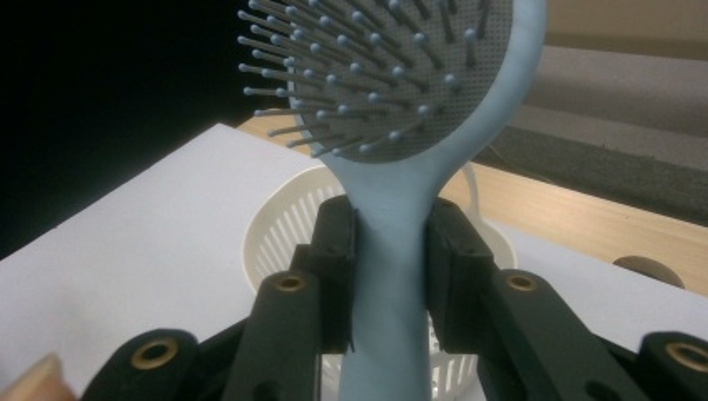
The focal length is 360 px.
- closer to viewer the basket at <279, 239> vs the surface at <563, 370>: the surface at <563, 370>
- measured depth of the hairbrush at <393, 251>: 3.5 in
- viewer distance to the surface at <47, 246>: 16.2 in
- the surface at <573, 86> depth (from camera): 70.0 in
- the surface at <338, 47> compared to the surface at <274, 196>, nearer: the surface at <338, 47>
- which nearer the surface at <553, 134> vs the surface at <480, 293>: the surface at <480, 293>
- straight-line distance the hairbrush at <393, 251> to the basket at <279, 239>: 7.3 in
